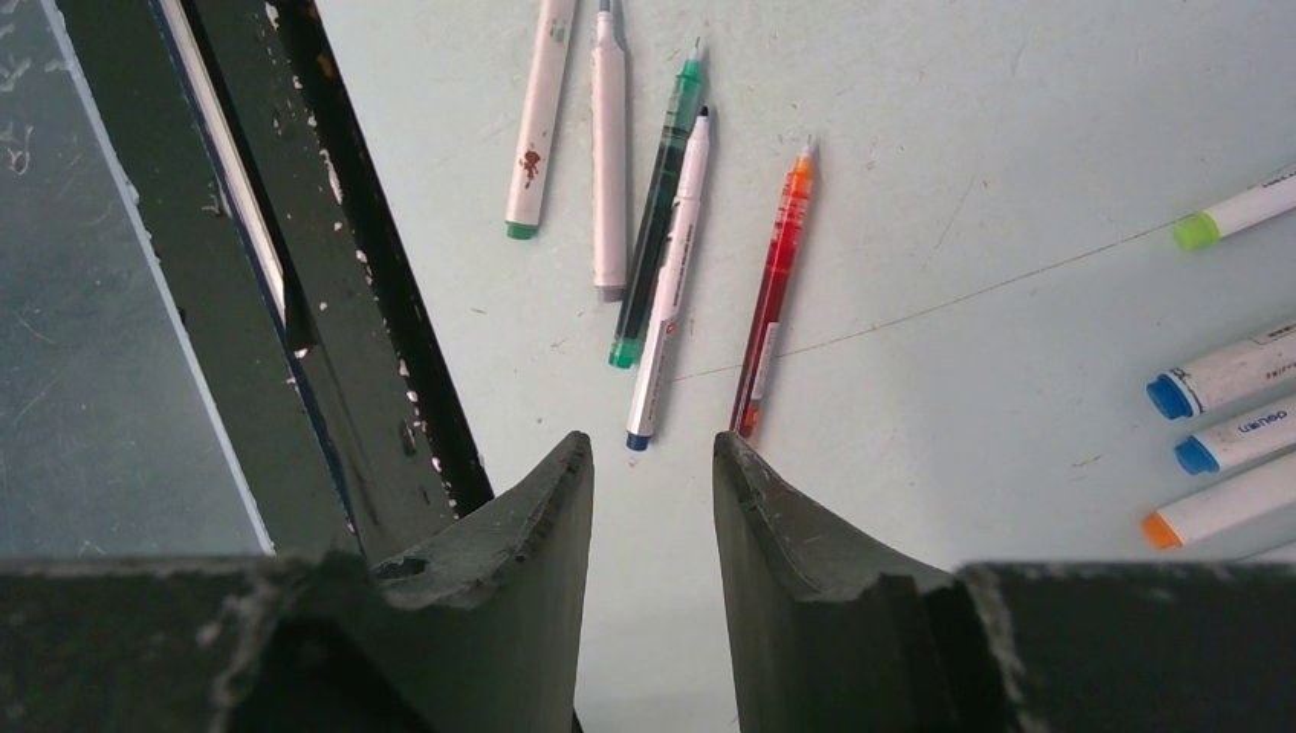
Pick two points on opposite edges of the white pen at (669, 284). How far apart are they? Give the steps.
Real size ~ 13.1 cm
Opposite edges: (635, 449), (707, 108)
Apparent size = sqrt((707 - 635)**2 + (449 - 108)**2) = 349 px
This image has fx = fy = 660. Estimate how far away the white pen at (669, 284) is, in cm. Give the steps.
Distance from the camera = focal length * real size / apparent size = 660 * 13.1 / 349 = 24.8 cm
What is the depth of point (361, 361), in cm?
30.7
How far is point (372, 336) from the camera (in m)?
0.302
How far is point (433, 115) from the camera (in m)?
0.274
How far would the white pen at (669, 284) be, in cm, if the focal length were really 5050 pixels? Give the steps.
Distance from the camera = focal length * real size / apparent size = 5050 * 13.1 / 349 = 189.6 cm
